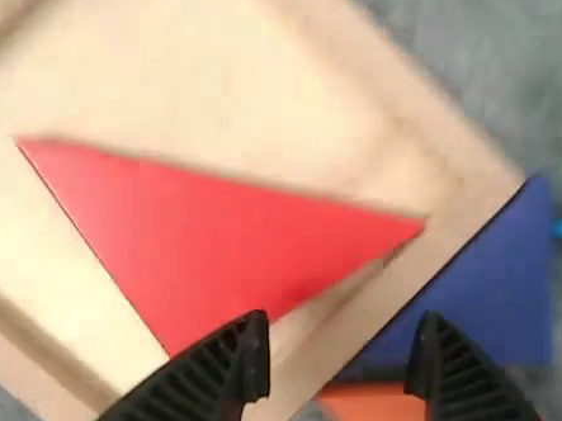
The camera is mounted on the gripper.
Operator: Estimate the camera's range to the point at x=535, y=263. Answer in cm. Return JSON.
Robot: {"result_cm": 14.1}
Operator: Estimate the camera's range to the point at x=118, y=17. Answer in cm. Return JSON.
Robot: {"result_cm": 14.4}
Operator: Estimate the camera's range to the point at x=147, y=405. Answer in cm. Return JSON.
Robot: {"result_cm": 9.5}
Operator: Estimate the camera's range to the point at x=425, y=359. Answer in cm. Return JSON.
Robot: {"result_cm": 11.0}
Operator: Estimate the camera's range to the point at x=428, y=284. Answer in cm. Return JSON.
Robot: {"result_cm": 14.4}
